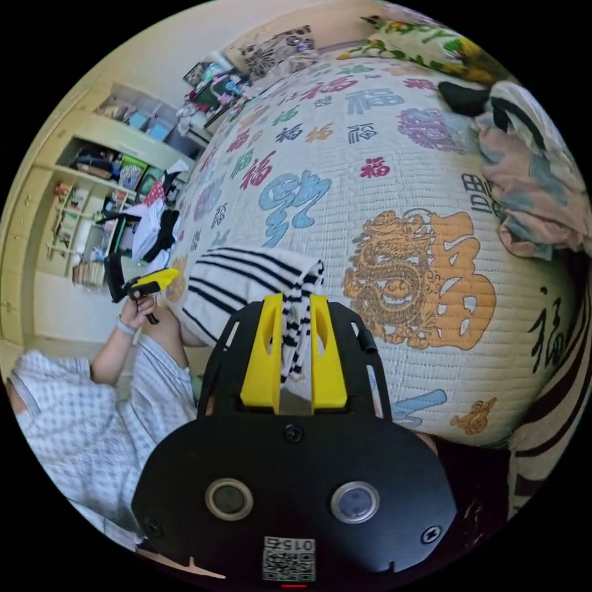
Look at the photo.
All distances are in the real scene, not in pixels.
As the crow flies, the spot at pixel (168, 411) to the spot at pixel (432, 280) is 22 in.
The spot at pixel (253, 180) appears at a camera distance of 15 in.
As for the spot at pixel (312, 169) and the spot at pixel (432, 280), the farther away is the spot at pixel (312, 169).
From the viewpoint of this photo, the spot at pixel (168, 411) is 11 in away.
The spot at pixel (428, 185) is at a depth of 7 in.
In this image, the depth of the spot at pixel (366, 230) is roughly 9 in.
The direct distance between the spot at pixel (312, 169) and the spot at pixel (253, 180) works out to 7 in.
